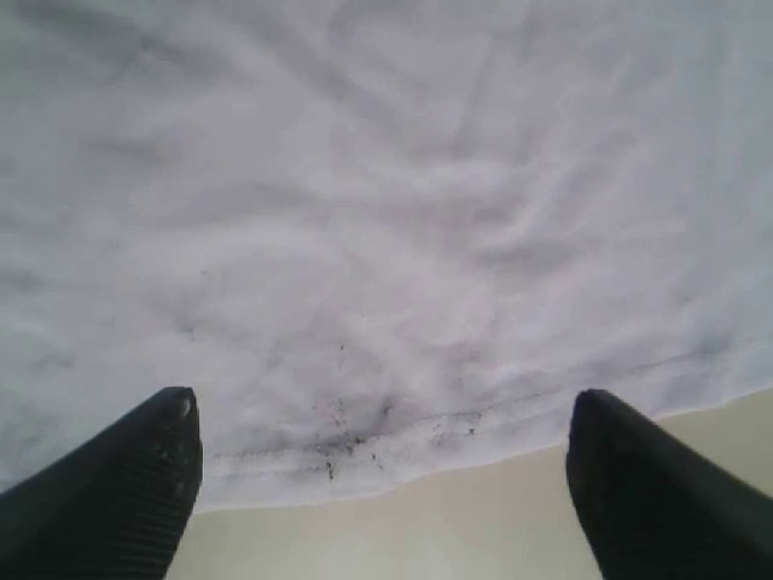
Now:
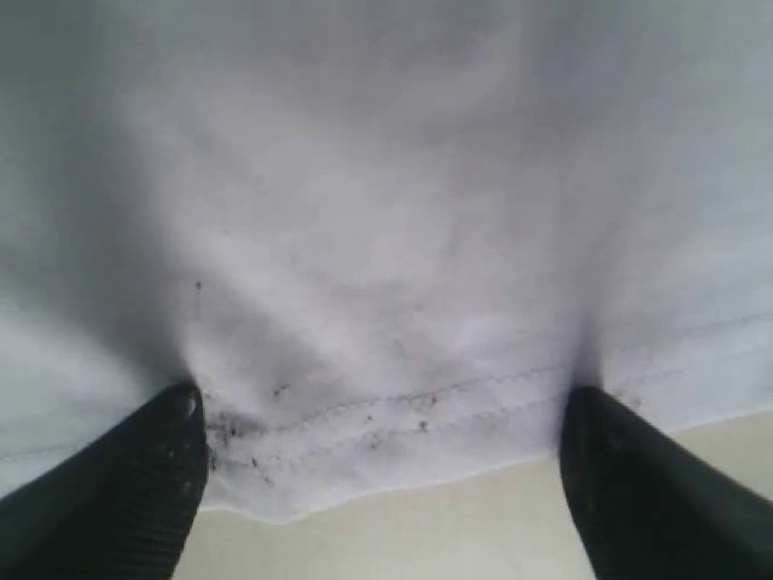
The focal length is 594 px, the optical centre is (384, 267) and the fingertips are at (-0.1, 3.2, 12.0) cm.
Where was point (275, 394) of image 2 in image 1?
[384, 412]
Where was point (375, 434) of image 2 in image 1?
[441, 435]
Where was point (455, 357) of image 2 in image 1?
[493, 389]
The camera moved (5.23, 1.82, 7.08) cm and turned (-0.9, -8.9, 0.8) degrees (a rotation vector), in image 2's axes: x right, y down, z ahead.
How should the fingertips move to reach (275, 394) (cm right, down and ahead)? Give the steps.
Same point in image 1: (384, 412)
Lens distortion: small
With the camera's turn undone = (384, 412) rotated by (0.9, 8.9, -0.8) degrees = (479, 403)
Shift in x = 479 - 275 = 204 px
Pixels from centre = 479 - 384 = 95 px
Depth = (focal length * move right - pixels from centre * move ahead) / shift = (594 * 5.23 - 95 * 7.08) / 204 = (3106.62 - 672.6) / 204 = 2434.02 / 204 = 11.9 cm
Right of the camera = (x - centre x) * depth / focal length = (275 - 384) * 11.9 / 594 = -2.2 cm
Down from the camera = (y - centre y) * depth / focal length = (394 - 267) * 11.9 / 594 = 2.5 cm
From the fingertips = (right, down, depth) - fingertips = (-2.2, 2.5, 11.9) - (-0.1, 3.2, 12.0) = (-2.1, -0.7, -0.1) cm
Is that point where the fingertips would close? maybe
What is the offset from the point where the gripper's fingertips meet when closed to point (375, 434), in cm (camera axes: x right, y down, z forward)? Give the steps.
Same point in image 1: (441, 435)
Lens distortion: small
With the camera's turn undone = (441, 435) rotated by (0.9, 8.9, -0.8) degrees = (538, 428)
Shift in x = 538 - 375 = 163 px
Pixels from centre = 538 - 384 = 154 px
Depth = (focal length * move right - pixels from centre * move ahead) / shift = (594 * 5.23 - 154 * 7.08) / 163 = (3106.62 - 1090.32) / 163 = 2016.3 / 163 = 12.4 cm
Right of the camera = (x - centre x) * depth / focal length = (375 - 384) * 12.4 / 594 = -0.2 cm
Down from the camera = (y - centre y) * depth / focal length = (434 - 267) * 12.4 / 594 = 3.5 cm
From the fingertips = (right, down, depth) - fingertips = (-0.2, 3.5, 12.4) - (-0.1, 3.2, 12.0) = (-0.1, 0.3, 0.4) cm
Is that point where the fingertips would close? yes
